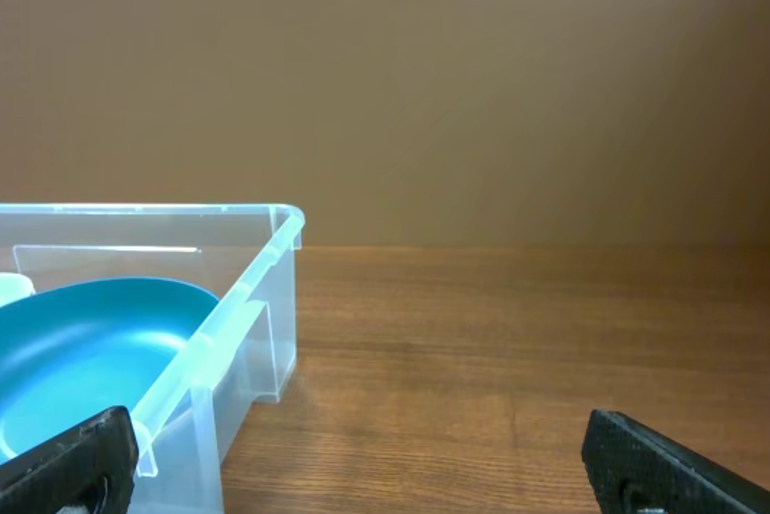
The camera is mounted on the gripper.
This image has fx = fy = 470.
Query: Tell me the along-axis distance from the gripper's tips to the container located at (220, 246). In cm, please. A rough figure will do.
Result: 30
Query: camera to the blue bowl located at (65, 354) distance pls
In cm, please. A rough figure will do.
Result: 37
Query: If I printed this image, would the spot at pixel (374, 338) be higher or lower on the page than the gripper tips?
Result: higher
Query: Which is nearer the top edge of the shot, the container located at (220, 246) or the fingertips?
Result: the container located at (220, 246)
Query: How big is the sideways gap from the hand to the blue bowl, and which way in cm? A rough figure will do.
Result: left: 24
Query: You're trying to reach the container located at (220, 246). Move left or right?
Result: left
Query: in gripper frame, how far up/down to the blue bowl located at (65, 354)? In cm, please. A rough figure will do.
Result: down: 15
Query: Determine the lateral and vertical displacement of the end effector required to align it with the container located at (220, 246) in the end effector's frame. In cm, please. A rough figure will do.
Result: left: 13 and down: 9
